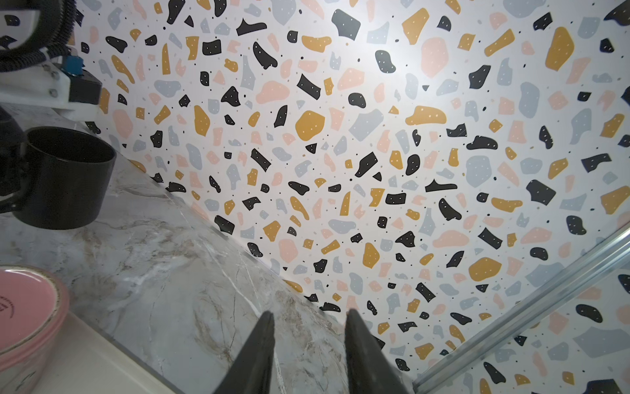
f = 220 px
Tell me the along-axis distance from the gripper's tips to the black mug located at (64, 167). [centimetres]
About 17.5 centimetres
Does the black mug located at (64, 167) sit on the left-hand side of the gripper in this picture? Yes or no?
Yes
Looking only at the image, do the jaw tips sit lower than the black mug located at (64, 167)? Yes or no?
Yes
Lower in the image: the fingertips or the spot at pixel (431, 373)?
The spot at pixel (431, 373)
